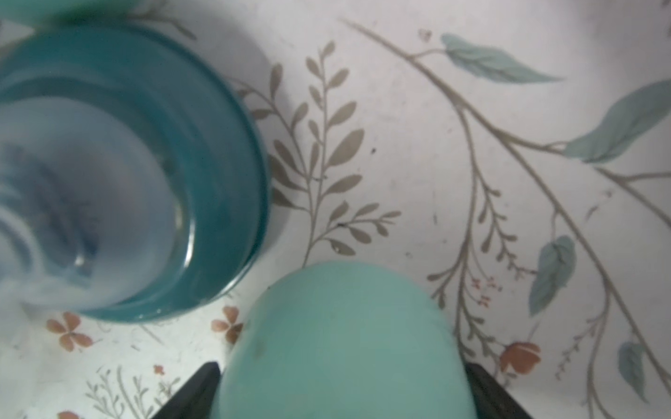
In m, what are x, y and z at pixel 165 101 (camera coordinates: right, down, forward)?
(-0.032, -0.019, 0.060)

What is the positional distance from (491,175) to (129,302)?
9.1cm

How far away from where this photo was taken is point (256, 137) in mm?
72

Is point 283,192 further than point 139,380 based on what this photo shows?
No

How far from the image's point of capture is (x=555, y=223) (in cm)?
8.2

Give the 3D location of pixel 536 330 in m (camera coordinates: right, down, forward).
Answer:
(0.059, 0.033, 0.092)

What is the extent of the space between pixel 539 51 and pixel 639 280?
0.213 feet

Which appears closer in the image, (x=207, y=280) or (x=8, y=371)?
(x=207, y=280)

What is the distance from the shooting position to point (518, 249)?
85 mm

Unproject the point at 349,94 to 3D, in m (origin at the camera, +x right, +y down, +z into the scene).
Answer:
(0.004, -0.026, 0.076)

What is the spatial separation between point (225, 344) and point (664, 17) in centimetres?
13.7

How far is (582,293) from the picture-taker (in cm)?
8.7

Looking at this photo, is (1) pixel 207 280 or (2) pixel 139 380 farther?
(2) pixel 139 380

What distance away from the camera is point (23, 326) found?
103 millimetres

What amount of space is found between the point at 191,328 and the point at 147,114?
0.067 meters

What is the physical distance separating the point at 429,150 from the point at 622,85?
0.148ft

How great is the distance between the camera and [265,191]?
7.7 cm

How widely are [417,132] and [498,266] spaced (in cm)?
4.2

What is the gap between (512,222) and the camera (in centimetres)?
8.3

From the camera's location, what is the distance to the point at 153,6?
7.3 cm

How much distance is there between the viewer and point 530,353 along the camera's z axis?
0.309ft
